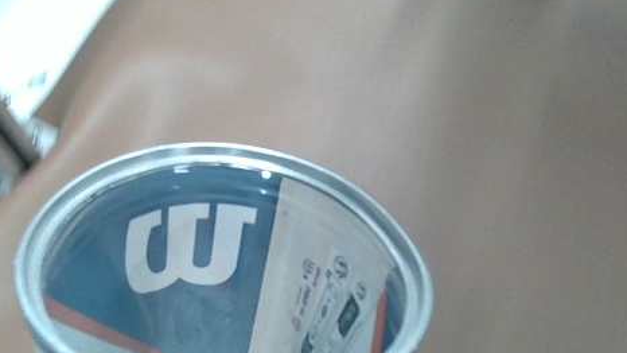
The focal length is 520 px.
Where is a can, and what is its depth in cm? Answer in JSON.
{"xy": [222, 310], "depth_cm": 15.1}
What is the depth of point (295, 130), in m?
0.466
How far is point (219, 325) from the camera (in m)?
0.153
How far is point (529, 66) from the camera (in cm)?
49.4
